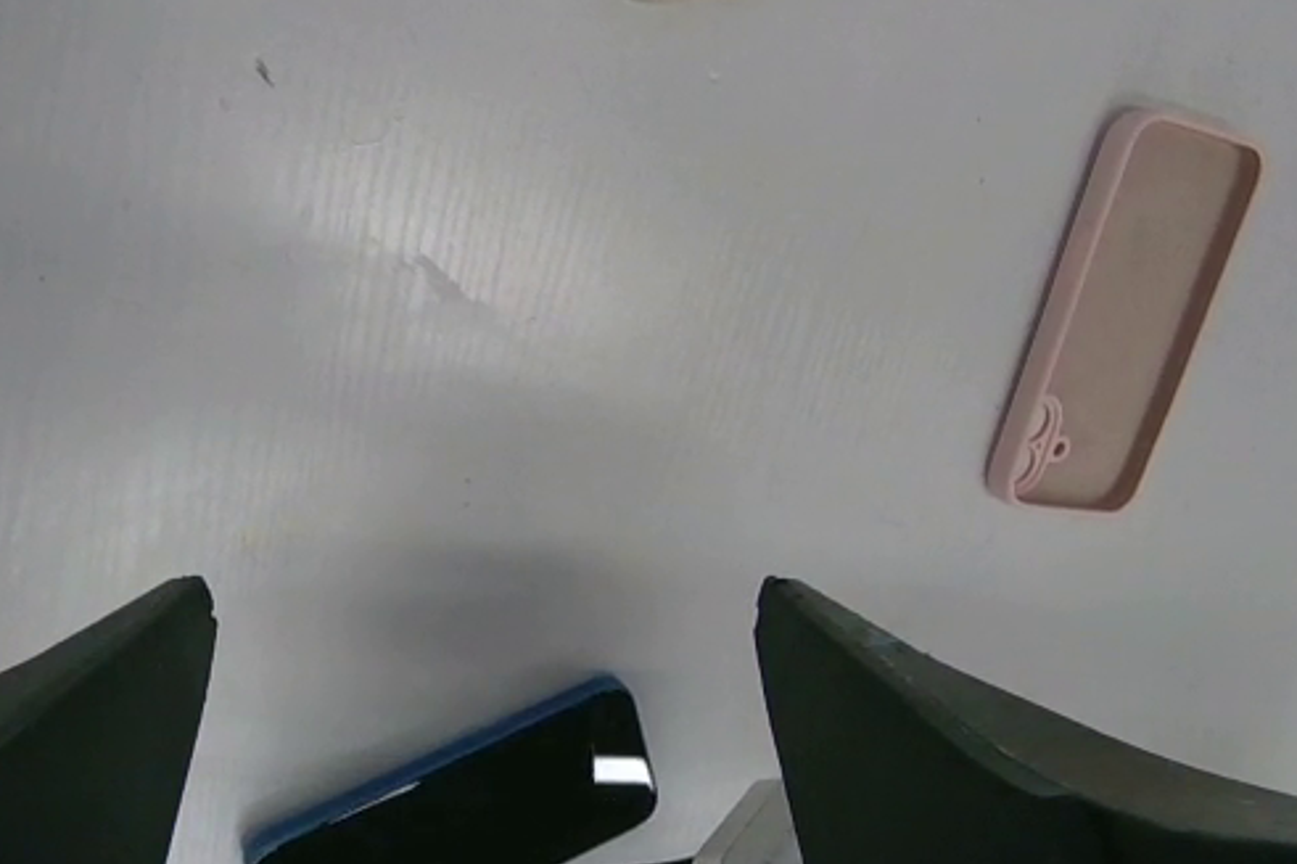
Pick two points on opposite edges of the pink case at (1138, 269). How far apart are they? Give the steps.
True span ~ 14.9 cm
Opposite edges: (1046, 507), (1195, 123)
Span in the image = sqrt((1195 - 1046)**2 + (507 - 123)**2) = 412 px
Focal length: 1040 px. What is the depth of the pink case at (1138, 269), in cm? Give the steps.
Depth = focal length * true span / span in the image = 1040 * 14.9 / 412 = 37.6 cm
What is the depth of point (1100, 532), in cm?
42.7
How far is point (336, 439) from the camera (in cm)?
31.1
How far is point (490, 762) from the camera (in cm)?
36.0
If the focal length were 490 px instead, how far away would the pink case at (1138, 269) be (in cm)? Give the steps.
Depth = focal length * true span / span in the image = 490 * 14.9 / 412 = 17.7 cm
